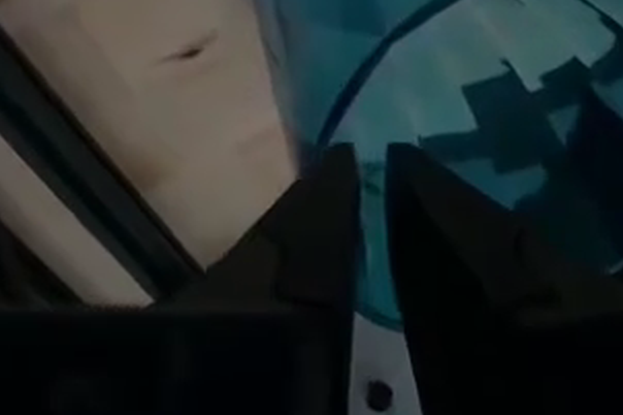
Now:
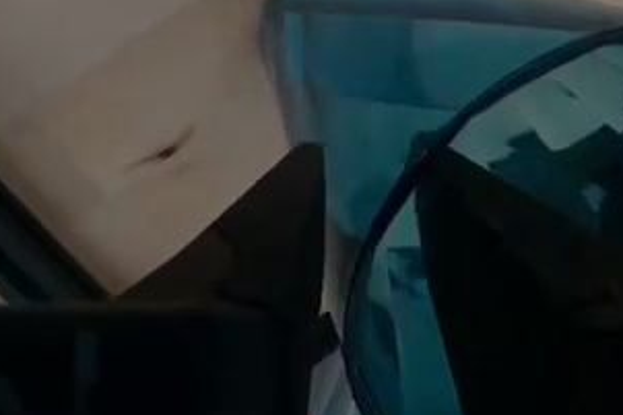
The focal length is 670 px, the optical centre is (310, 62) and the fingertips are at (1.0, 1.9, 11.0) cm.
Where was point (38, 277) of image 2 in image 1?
[88, 180]
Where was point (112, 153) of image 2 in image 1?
[141, 49]
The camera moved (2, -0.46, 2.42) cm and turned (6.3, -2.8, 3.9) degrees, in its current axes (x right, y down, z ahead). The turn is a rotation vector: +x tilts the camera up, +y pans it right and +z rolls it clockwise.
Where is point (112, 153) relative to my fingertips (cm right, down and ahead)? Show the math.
Same point in image 1: (141, 49)
Lens distortion: small
With the camera's turn undone = (141, 49) rotated by (-6.3, 2.8, -3.9) degrees = (177, 133)
Parallax in x = 177 − 112 = 65 px
Pixels from centre = 177 − 310 = -133 px
Depth = (focal length × move right − pixels from centre × move ahead) ÷ parallax = (670 × 2 − (-133) × 2.42) ÷ 65 = (1340 − (-321.86)) ÷ 65 = 1661.86 ÷ 65 = 25.6 cm
Right of the camera = (x − centre x) × depth ÷ focal length = (112 − 310) × 25.6 ÷ 670 = -7.6 cm
Down from the camera = (y − centre y) × depth ÷ focal length = (153 − 62) × 25.6 ÷ 670 = 3.5 cm
Offset = (right, down, depth) − fingertips = (-7.6, 3.5, 25.6) − (1.0, 1.9, 11.0) = (-8.6, 1.6, 14.6) cm
Between the fingers? no
